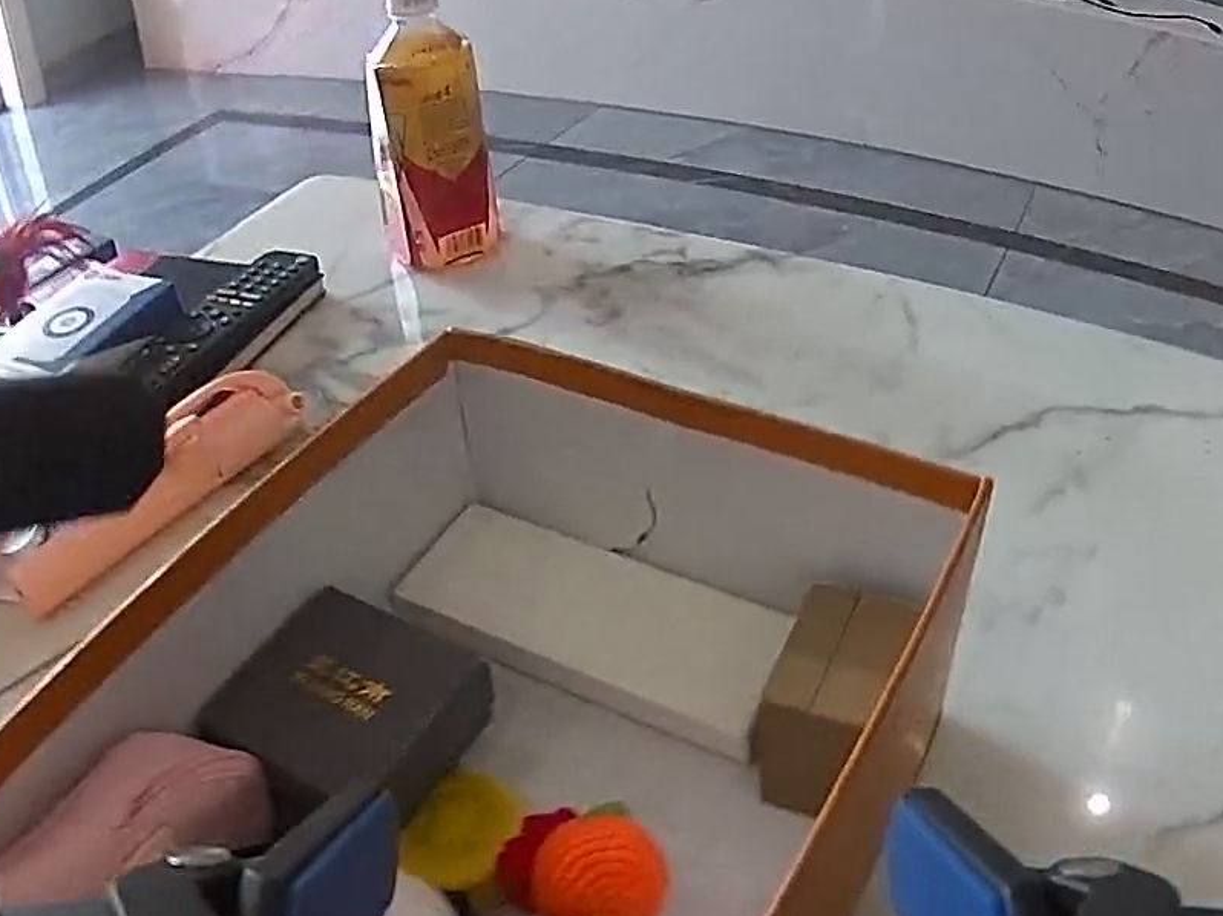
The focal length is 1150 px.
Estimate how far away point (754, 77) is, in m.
1.816
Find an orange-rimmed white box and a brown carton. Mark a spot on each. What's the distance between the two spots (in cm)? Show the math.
Orange-rimmed white box: pixel (952, 558), depth: about 33.9 cm
Brown carton: pixel (828, 690), depth: about 36.8 cm
Offset across the image: about 5.5 cm
Depth offset = 36.8 - 33.9 = 2.9 cm
Distance = sqrt(offset across the image^2 + depth offset^2) = sqrt(5.5^2 + 2.9^2) = 6.2 cm
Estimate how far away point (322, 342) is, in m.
0.662
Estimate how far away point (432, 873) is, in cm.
35.8
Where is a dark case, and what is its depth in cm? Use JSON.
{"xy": [351, 690], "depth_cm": 37.7}
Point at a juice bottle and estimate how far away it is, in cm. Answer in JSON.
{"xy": [434, 147], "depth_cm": 65.3}
